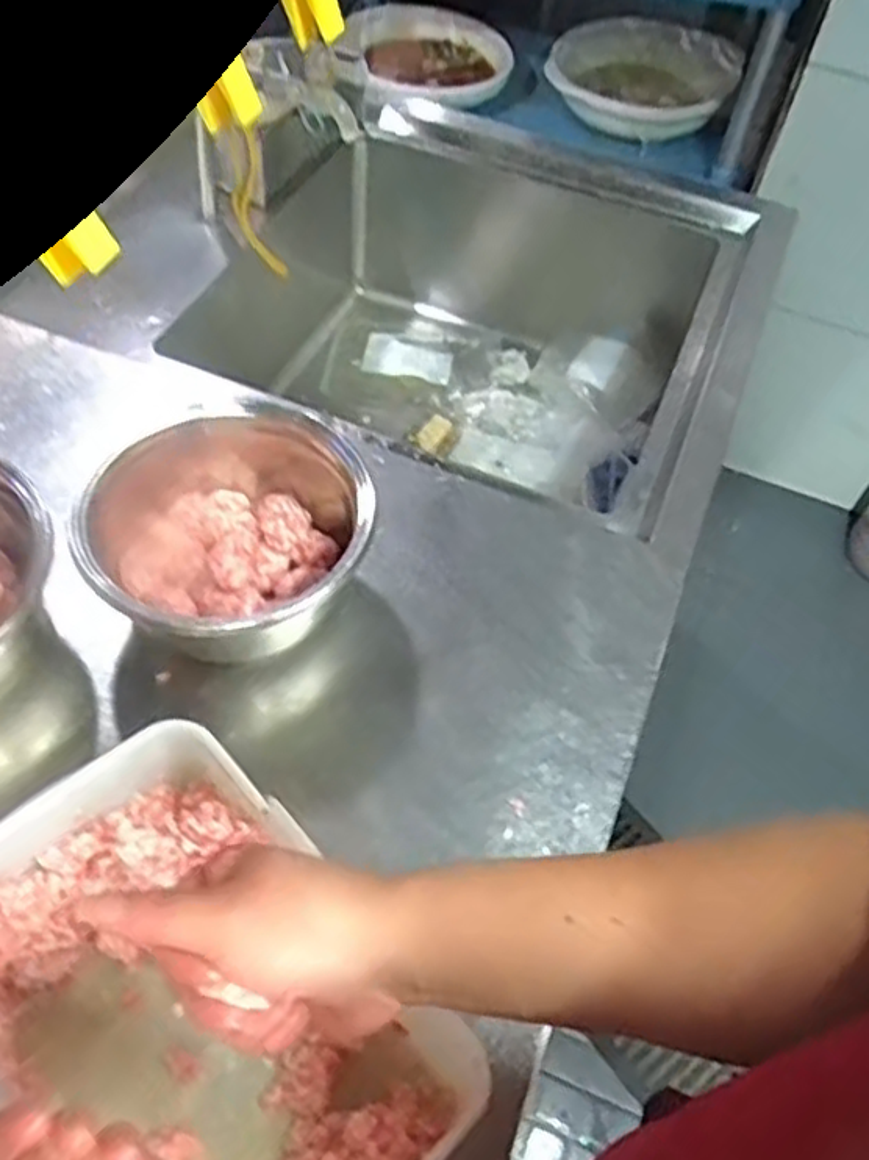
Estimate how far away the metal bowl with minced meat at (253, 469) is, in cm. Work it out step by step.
Edges: (69, 531), (374, 531)
Physical span ≈ 23.3 cm
Apparent span = 374 − 69 = 305 px
Focal length ≈ 930 px
Distance = focal length × physical span ÷ apparent span = 930 × 23.3 ÷ 305 = 71.0 cm
